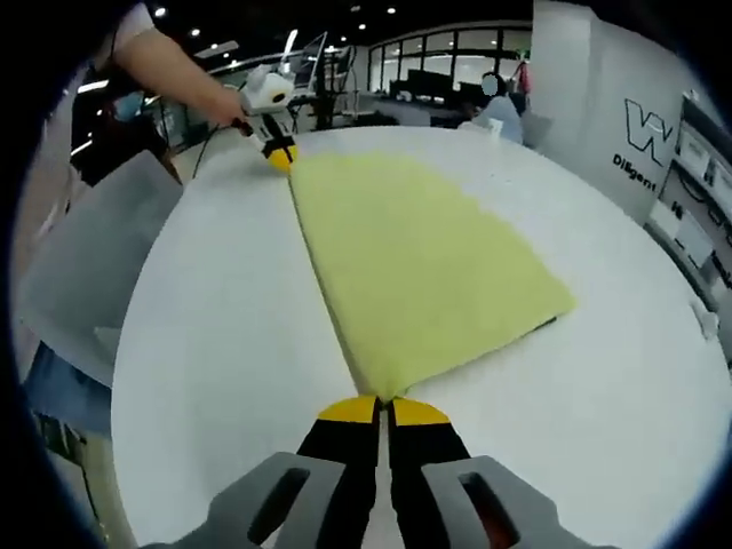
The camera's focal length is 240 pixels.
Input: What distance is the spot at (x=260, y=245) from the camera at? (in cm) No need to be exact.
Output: 22 cm.
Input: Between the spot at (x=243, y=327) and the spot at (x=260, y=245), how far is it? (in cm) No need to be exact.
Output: 10 cm.
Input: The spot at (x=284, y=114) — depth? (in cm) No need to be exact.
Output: 32 cm.
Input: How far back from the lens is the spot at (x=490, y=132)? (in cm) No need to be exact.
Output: 78 cm.
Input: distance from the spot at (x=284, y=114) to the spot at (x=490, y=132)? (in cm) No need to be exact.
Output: 85 cm.
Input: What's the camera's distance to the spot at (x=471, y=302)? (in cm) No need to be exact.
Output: 16 cm.
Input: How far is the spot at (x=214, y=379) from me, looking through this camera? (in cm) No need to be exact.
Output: 13 cm.
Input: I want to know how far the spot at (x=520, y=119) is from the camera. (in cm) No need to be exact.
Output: 164 cm.
